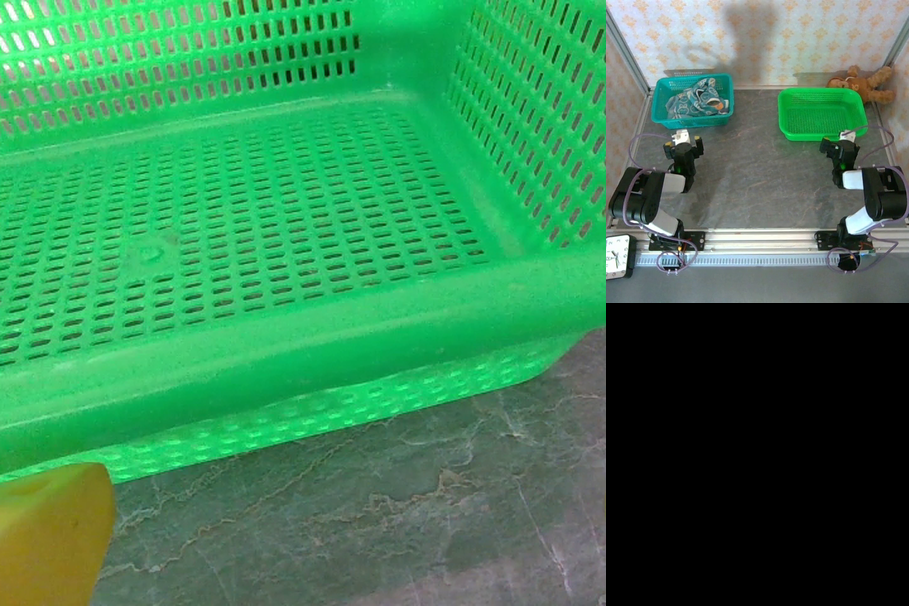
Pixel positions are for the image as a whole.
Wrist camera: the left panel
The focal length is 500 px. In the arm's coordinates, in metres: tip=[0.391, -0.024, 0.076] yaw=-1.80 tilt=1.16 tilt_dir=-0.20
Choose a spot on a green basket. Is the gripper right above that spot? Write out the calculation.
Green basket: at (328, 317)
Where the gripper would land: (359, 484)
Offset right in the picture ≈ -0.001 m
Offset up in the picture ≈ 0.010 m
Picture right, in the arm's axes = (cos(yaw), sin(yaw)) = (cos(-1.80), sin(-1.80)) = (-0.227, -0.974)
Picture up, in the arm's axes = (-sin(yaw), cos(yaw)) = (0.974, -0.227)
Move = offset right × picture right + offset up × picture up = -0.001 × (-0.227, -0.974) + 0.010 × (0.974, -0.227) = (0.010, -0.001) m
Target = tip + move = (0.391, -0.024) + (0.010, -0.001) = (0.401, -0.025) m
Distance to move = √(0.010² + (-0.001)²) = 0.010 m
Lined up (within 0.02 m)? 0.010 < 0.02, so yes
